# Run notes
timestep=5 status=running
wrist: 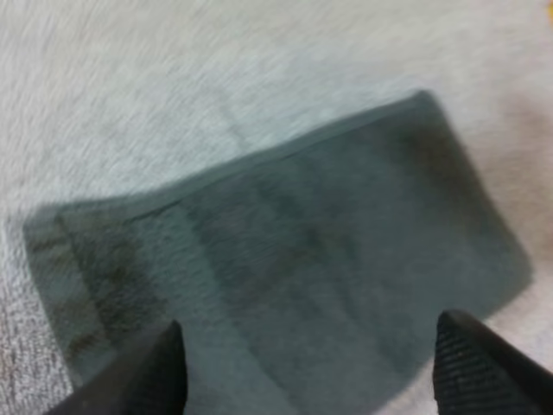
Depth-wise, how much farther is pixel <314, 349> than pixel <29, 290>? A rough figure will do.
6 cm
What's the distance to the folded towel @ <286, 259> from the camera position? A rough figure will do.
27 cm
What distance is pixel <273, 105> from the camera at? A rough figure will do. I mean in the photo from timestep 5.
28 cm
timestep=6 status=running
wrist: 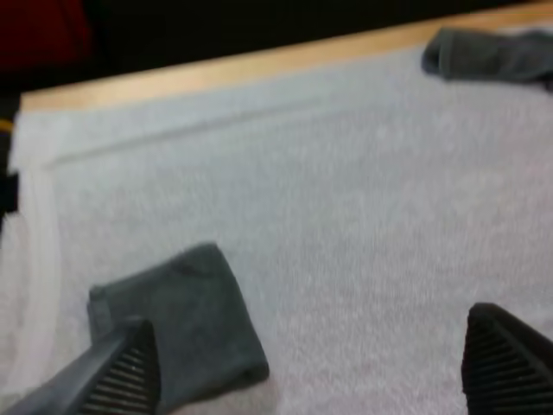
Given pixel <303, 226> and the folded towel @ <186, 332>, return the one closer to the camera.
The folded towel @ <186, 332>
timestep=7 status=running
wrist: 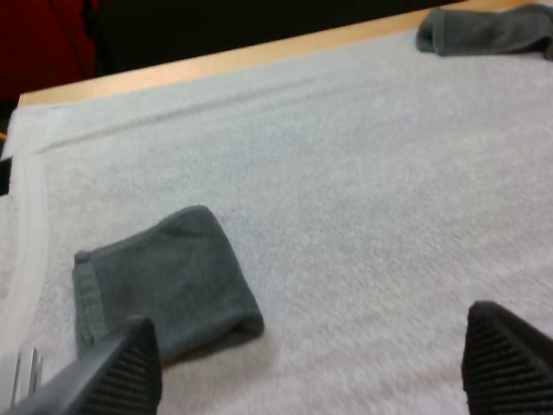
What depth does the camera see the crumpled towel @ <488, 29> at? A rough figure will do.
69 cm
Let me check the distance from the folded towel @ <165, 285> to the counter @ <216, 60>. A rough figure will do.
41 cm
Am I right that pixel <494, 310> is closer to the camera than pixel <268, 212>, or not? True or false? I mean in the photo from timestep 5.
False
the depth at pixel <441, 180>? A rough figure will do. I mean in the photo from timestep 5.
35 cm
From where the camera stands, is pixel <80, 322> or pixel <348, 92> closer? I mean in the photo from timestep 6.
Pixel <80, 322>
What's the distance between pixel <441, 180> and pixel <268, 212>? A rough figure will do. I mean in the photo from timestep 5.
14 cm
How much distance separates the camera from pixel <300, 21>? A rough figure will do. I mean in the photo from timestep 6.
113 cm
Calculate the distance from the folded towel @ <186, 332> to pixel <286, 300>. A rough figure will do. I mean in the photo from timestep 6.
10 cm
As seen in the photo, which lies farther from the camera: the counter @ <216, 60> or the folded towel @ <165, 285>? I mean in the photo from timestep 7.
The counter
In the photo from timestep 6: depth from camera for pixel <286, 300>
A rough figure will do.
52 cm
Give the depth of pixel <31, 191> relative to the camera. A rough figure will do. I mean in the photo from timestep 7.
60 cm
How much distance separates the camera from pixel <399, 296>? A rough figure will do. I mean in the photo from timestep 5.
30 cm
